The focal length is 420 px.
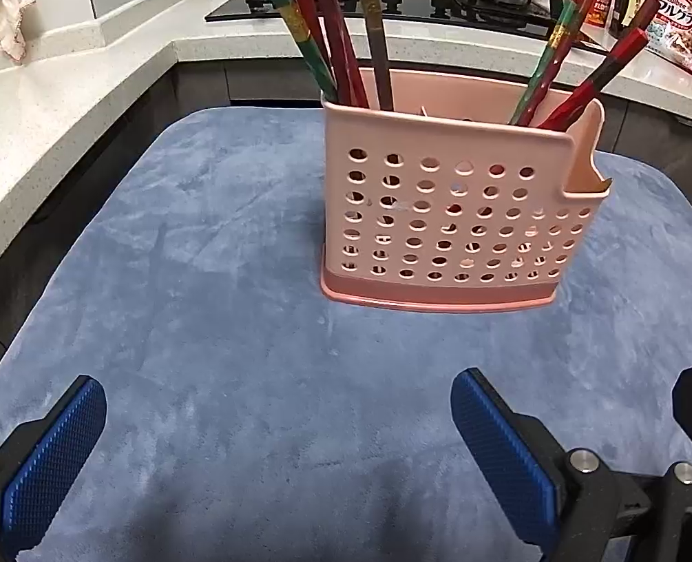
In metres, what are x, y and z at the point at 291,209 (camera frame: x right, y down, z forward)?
(-0.046, -0.062, 0.359)

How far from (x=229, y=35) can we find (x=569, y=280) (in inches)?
22.40

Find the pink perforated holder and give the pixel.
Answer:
(452, 215)

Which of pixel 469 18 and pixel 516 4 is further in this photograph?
pixel 516 4

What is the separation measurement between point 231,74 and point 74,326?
0.504 m

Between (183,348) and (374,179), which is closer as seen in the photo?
(374,179)

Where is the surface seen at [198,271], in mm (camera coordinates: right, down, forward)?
(-111, -7, 308)

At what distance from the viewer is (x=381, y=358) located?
27.0cm

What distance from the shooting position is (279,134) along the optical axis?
44.4 centimetres

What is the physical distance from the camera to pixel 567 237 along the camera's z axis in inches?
10.06

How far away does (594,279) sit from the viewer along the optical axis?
32.4 cm

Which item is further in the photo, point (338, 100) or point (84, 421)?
point (338, 100)

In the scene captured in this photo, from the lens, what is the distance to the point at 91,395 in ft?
0.309

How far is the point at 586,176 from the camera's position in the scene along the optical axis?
0.254 metres

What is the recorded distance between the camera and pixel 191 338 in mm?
268

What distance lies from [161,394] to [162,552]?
0.100m

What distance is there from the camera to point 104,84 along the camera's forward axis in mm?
436

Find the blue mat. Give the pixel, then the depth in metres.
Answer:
(204, 285), 0.299 metres

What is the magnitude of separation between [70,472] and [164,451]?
0.151 meters
